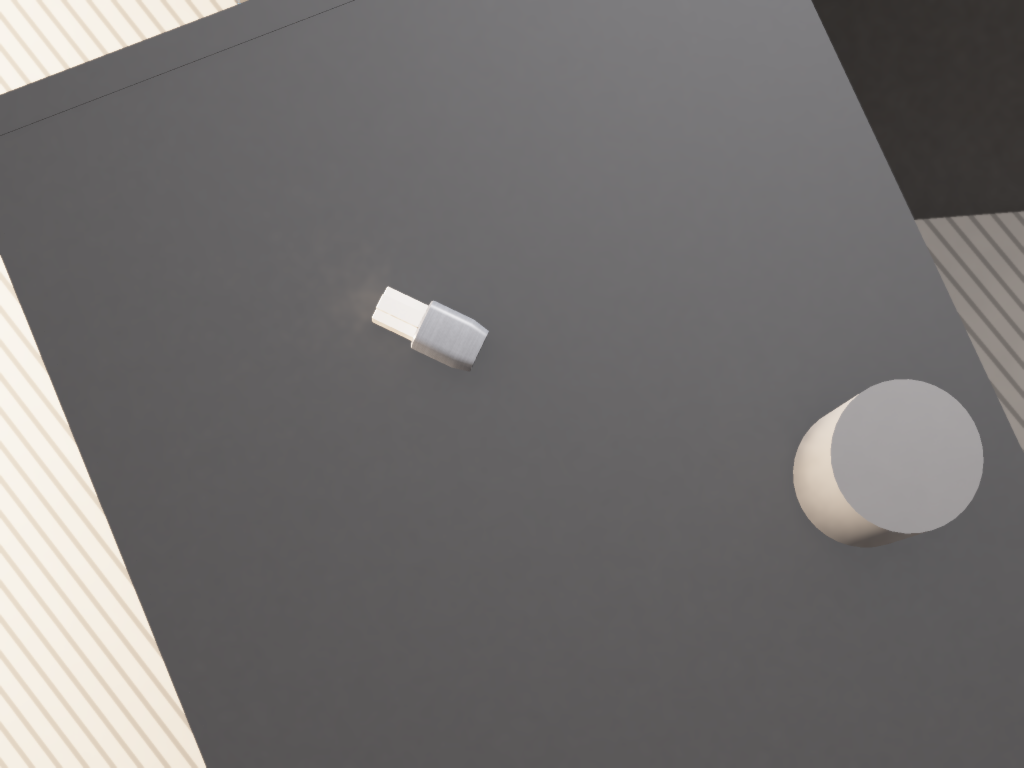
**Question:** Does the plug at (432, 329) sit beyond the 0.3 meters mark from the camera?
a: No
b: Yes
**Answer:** b: Yes

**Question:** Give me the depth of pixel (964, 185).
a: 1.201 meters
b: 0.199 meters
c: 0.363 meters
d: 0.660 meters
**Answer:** a: 1.201 meters

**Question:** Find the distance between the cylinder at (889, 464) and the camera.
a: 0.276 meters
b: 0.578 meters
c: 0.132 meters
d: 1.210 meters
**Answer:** b: 0.578 meters

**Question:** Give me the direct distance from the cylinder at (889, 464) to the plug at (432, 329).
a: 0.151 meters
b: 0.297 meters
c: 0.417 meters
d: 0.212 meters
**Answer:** a: 0.151 meters

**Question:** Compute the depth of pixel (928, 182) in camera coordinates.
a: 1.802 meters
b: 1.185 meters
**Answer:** b: 1.185 meters

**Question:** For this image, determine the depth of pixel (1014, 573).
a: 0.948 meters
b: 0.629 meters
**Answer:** b: 0.629 meters

